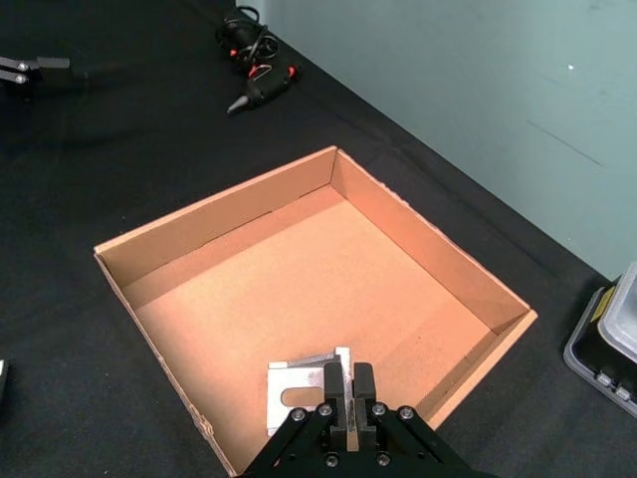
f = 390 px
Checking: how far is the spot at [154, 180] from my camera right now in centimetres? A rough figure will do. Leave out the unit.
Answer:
33
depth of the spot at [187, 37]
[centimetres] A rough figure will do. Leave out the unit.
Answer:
50
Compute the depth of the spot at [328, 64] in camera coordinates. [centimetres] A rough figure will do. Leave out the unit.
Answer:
89
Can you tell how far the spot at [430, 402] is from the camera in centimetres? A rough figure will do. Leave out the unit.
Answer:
24
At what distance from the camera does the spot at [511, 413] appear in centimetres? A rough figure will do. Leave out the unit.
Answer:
25
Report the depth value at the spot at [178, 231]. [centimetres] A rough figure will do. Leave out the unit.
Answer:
27
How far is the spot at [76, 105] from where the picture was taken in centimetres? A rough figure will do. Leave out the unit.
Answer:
38
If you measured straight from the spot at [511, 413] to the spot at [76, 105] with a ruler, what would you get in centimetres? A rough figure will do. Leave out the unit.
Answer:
46
